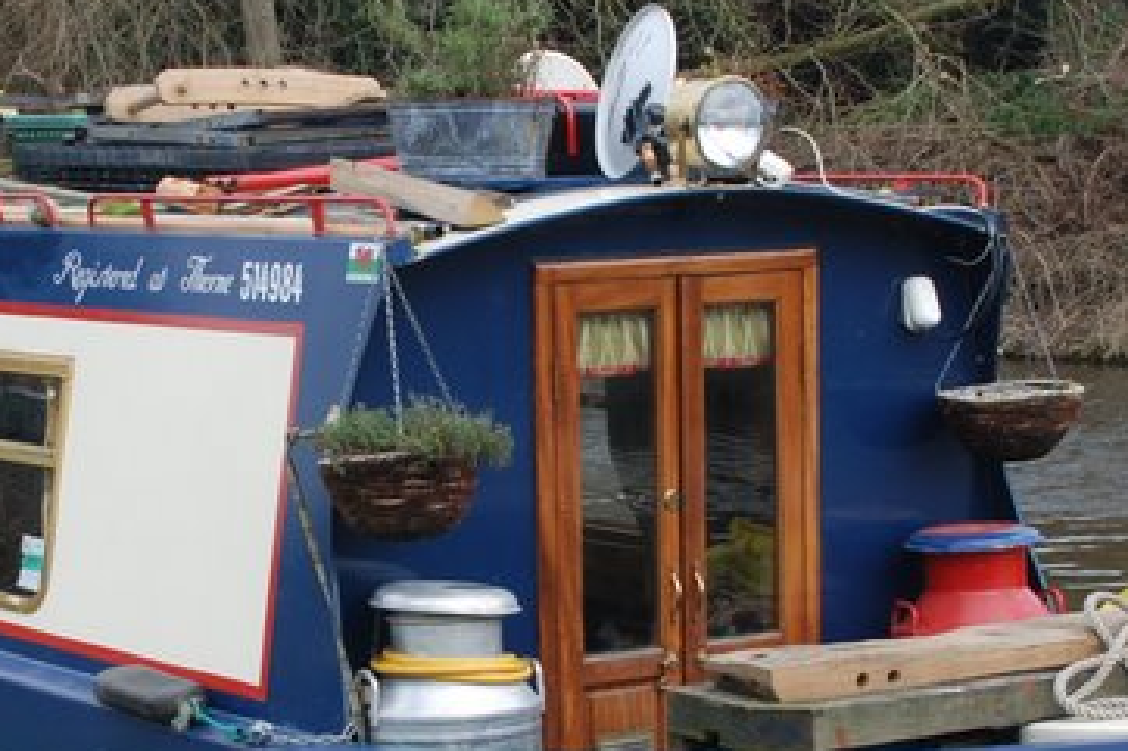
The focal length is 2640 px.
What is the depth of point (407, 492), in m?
5.680
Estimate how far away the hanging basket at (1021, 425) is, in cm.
677.9
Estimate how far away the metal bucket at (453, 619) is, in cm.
608.6
